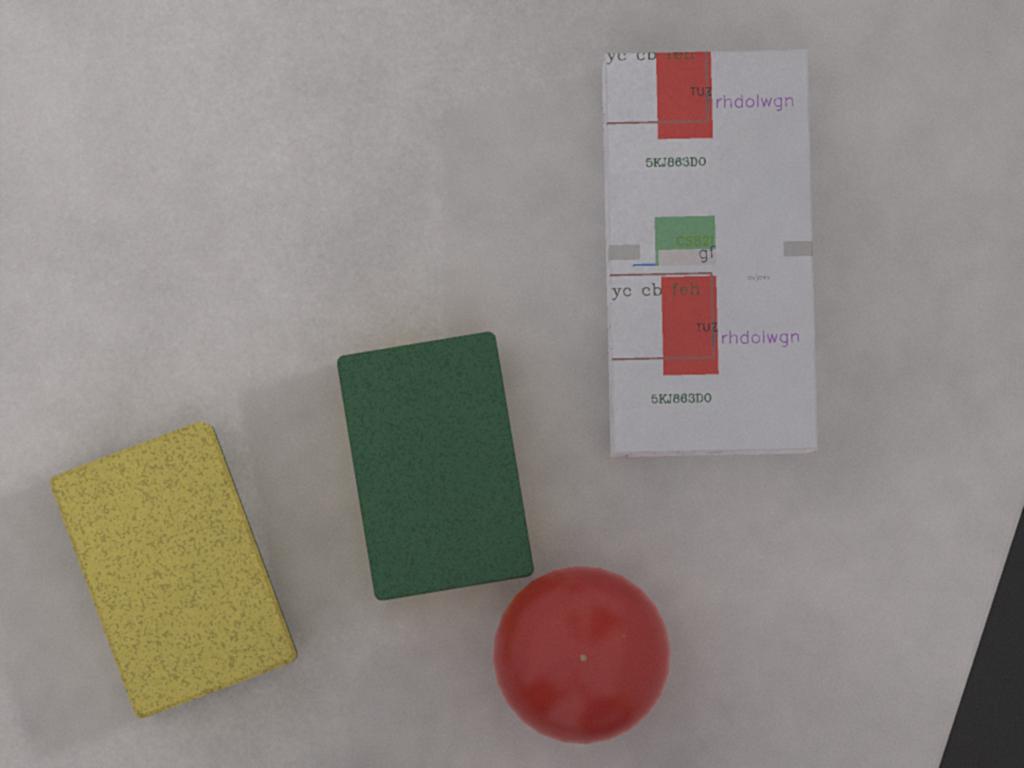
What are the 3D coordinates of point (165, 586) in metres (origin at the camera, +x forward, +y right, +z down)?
(1.499, -0.148, 0.087)

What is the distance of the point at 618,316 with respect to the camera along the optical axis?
4.854 ft

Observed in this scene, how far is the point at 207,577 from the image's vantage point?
1.499m

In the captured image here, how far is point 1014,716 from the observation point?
2458mm

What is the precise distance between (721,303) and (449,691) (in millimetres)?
211

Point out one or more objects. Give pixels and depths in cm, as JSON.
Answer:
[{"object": "sponge", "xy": [435, 466], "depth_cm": 150.2}]

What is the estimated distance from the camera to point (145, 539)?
1.500 metres

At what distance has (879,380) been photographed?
5.043ft

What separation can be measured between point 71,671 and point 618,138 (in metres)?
0.334

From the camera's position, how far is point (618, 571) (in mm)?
1534

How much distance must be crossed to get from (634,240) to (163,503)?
23.1cm

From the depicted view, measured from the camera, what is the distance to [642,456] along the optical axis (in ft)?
5.022

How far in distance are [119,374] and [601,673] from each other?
0.838 ft

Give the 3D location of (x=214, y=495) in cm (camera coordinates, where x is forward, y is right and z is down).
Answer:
(150.1, -12.7, 4.8)

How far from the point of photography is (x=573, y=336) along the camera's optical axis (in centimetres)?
153.8
